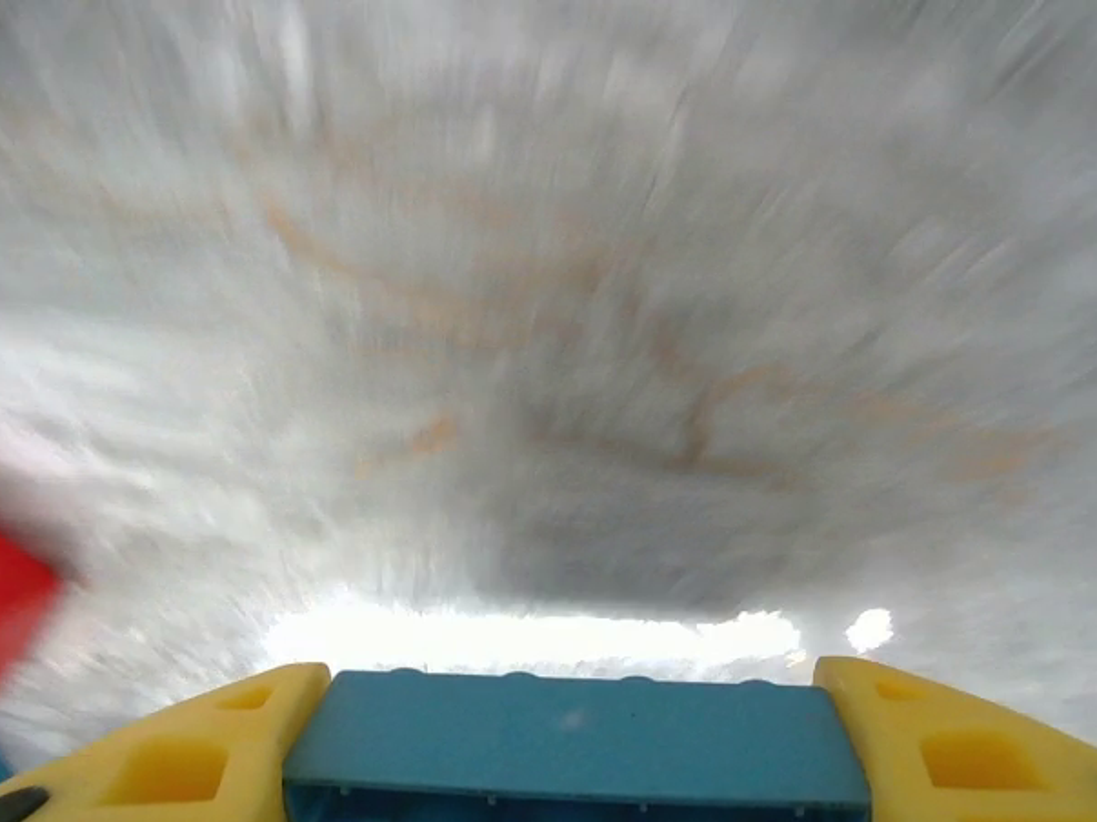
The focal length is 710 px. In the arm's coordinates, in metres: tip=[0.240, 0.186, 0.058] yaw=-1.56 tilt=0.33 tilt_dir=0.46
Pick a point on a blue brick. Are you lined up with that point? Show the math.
Blue brick: at (577, 748)
Where the gripper would land: (569, 706)
Error right in the image ≈ 0.004 m
Error up in the image ≈ 0.008 m, after correcting for the viewing angle (in raw pixels, the point is below the landing spot)
Image right, in the arm's axes = (cos(yaw), sin(yaw)) = (cos(-1.56), sin(-1.56)) = (0.011, -1.000)
Image up, in the arm's axes = (-sin(yaw), cos(yaw)) = (1.000, 0.011)
Move = error right × image right + error up × image up = 0.004 × (0.011, -1.000) + 0.008 × (1.000, 0.011) = (0.008, -0.004) m
New position = tip + move = (0.240, 0.186) + (0.008, -0.004) = (0.248, 0.182) m
Distance to move = √(0.008² + (-0.004)²) = 0.009 m
Lined up (within 0.02 m)? 0.009 < 0.02, so yes
